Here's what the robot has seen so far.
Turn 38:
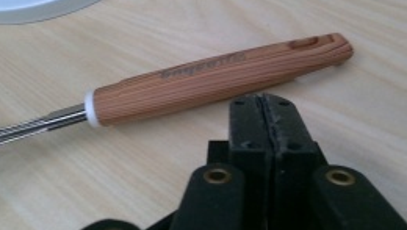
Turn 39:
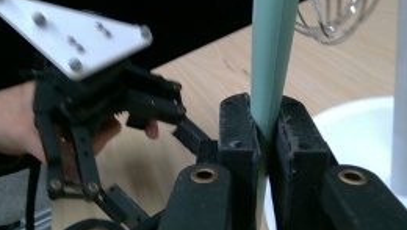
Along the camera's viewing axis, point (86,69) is 19.4 cm out.
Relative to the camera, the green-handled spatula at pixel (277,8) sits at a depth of 6.7 cm.
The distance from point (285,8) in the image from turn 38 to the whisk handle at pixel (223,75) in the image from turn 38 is 6.3 cm.
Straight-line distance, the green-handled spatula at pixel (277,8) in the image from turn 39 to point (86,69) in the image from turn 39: 15.0 cm.
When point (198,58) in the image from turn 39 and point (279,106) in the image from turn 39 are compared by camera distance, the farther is point (198,58) in the image from turn 39.
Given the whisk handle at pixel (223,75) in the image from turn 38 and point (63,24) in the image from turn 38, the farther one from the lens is point (63,24) in the image from turn 38.
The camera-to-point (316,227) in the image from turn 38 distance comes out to 6.9 cm.
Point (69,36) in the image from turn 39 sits 20.0 cm from the camera.
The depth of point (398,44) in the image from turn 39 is 17.1 cm.
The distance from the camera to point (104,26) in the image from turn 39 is 21.2 cm.
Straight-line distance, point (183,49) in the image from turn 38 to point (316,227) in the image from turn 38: 13.3 cm.
